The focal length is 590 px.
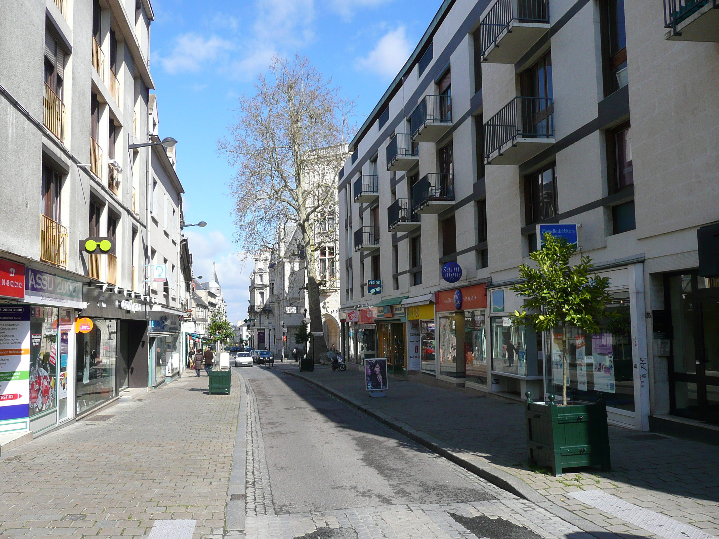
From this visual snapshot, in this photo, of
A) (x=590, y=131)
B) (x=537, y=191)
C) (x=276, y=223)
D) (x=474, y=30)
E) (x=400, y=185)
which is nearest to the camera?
(x=590, y=131)

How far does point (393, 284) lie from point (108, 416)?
52.7 feet

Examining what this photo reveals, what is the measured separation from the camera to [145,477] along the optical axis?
7.91m

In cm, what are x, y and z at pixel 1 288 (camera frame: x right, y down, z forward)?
(-541, 29, 883)

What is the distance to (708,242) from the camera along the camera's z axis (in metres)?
8.86

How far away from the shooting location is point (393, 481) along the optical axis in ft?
26.0

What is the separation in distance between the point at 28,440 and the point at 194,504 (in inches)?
224

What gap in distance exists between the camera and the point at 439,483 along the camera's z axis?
25.6 feet

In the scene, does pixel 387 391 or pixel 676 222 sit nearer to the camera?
pixel 676 222

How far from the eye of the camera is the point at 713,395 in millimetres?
9588

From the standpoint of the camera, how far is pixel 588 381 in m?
12.5

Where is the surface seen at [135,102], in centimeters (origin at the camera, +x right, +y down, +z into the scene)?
(-804, -600, 2104)

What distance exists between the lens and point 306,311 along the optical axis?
6014 cm

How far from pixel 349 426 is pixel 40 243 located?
739cm

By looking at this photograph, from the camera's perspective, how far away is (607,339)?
11794mm

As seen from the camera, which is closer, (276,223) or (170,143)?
(170,143)

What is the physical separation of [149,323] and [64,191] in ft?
29.0

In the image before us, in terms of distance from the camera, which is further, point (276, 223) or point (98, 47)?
point (276, 223)

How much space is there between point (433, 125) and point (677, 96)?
37.1 feet

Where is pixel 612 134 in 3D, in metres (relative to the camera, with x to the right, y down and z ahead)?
(5.16, -2.76, 12.12)

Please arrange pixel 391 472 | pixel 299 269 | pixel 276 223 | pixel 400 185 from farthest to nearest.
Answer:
pixel 299 269, pixel 276 223, pixel 400 185, pixel 391 472

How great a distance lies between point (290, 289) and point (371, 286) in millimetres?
32805

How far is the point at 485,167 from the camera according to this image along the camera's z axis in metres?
17.4
